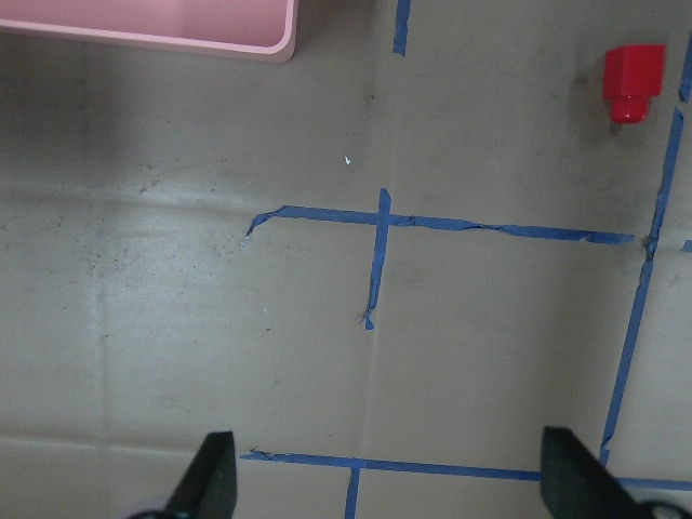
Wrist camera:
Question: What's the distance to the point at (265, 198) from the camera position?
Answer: 430 mm

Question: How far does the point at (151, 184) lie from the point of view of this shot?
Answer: 426 mm

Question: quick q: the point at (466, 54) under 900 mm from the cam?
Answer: Yep

